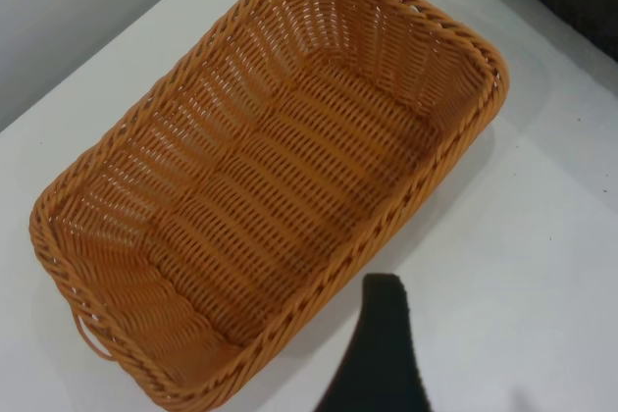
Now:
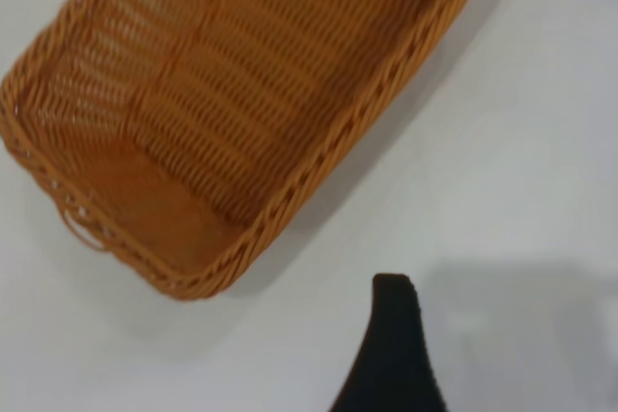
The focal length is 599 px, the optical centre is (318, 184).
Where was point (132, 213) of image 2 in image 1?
[140, 324]
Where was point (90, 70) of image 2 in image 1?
[121, 189]
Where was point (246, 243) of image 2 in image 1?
[243, 363]
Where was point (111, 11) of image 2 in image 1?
[148, 140]
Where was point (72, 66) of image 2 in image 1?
[105, 185]
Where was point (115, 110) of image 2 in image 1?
[135, 226]
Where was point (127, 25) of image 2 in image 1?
[159, 154]
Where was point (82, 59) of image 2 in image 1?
[116, 179]
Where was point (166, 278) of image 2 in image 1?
[163, 389]
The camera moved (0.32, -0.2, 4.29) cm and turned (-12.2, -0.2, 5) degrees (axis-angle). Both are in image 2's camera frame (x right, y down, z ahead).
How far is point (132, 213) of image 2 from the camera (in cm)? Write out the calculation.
In image 1: (140, 324)
Lens distortion: small
Corrected for the turn = (140, 324) rotated by (12.2, 0.2, -5) degrees = (154, 208)
Parallax in x = 154 - 132 = 22 px
Pixels from centre = 154 - 318 = -164 px
Depth = (focal length * move right - pixels from centre * move ahead) / parallax = (599 * 0.32 - (-164) * 4.29) / 22 = (191.68 - (-703.56)) / 22 = 895.24 / 22 = 40.7 cm
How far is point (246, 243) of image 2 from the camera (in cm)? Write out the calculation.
In image 1: (243, 363)
Lens distortion: small
Corrected for the turn = (243, 363) rotated by (12.2, 0.2, -5) degrees = (258, 236)
Parallax in x = 258 - 246 = 12 px
Pixels from centre = 258 - 318 = -60 px
Depth = (focal length * move right - pixels from centre * move ahead) / parallax = (599 * 0.32 - (-60) * 4.29) / 12 = (191.68 - (-257.4)) / 12 = 449.08 / 12 = 37.4 cm
